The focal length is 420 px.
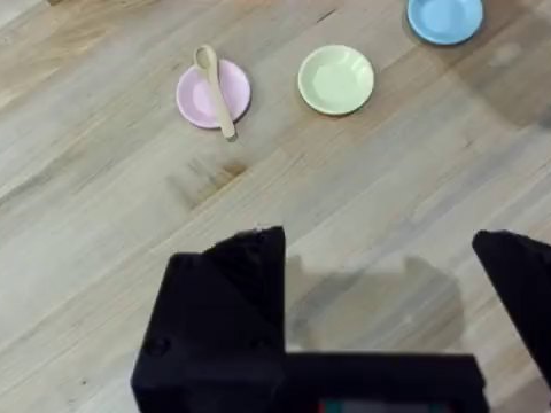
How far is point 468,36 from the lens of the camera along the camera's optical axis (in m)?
0.439

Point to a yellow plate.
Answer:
[336,79]

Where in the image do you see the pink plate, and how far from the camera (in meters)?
(195, 102), 0.452 meters

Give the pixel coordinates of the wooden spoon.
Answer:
(216, 93)

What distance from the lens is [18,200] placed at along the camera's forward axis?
1.466 feet

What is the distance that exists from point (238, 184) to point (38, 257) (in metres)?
0.216

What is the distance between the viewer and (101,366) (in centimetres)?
40.4

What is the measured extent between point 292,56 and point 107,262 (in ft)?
0.957

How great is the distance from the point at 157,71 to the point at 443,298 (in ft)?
1.254

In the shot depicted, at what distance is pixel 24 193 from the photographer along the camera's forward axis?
44.8cm

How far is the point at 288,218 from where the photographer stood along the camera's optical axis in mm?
421

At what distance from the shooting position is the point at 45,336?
414mm

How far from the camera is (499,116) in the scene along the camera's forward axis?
427 millimetres

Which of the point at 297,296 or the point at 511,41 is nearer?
the point at 297,296

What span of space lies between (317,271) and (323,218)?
0.053 meters

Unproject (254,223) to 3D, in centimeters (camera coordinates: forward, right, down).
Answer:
(42.3, -2.1, 1.7)

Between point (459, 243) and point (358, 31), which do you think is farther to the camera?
point (358, 31)

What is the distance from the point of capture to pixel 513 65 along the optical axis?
0.438m

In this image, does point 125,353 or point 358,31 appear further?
point 358,31

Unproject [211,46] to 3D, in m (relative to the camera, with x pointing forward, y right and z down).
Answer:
(0.472, -0.071, -0.179)
